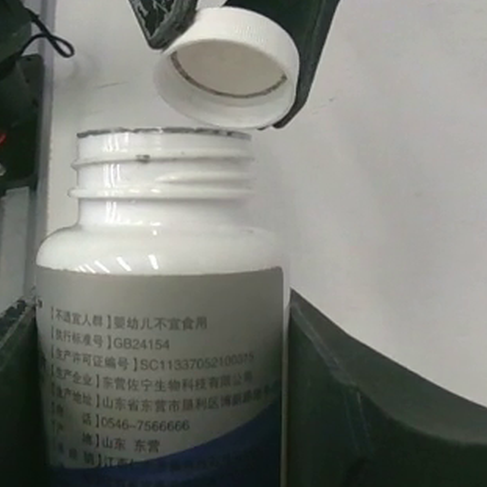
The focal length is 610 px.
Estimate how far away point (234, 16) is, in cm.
15.1
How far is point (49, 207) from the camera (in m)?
0.534
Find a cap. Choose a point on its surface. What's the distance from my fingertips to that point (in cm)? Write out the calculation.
Where the fingertips would meet: pixel (165, 297), depth ≈ 14.9 cm
Cap: pixel (226, 72), depth ≈ 16.6 cm
Ahead = object depth - fingertip depth = 16.6 - 14.9 = 1.7 cm
Right of the fingertips ≈ 1.6 cm
Down from the fingertips ≈ -5.9 cm
Distance = √(ahead² + right² + down²) = √(1.7² + 1.6² + (-5.9)²) = 6.3 cm
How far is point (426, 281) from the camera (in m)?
0.437
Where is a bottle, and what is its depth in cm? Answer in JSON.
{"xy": [163, 290], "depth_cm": 9.9}
